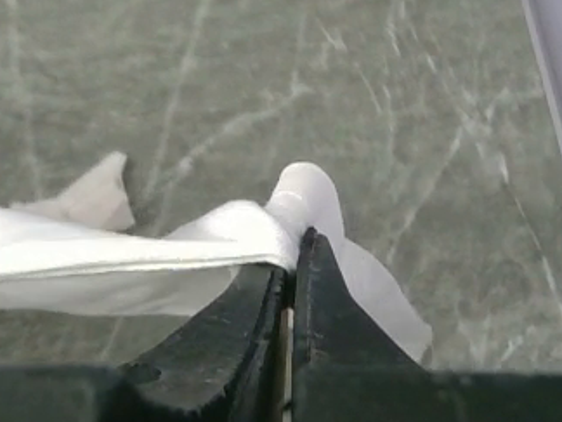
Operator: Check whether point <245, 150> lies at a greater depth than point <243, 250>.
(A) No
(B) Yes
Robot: B
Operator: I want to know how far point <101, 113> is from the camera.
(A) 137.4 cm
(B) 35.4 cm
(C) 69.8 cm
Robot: C
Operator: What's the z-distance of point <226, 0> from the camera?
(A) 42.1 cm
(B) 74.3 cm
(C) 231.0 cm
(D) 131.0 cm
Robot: B
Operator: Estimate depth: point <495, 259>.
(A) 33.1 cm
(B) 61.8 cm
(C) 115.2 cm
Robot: B
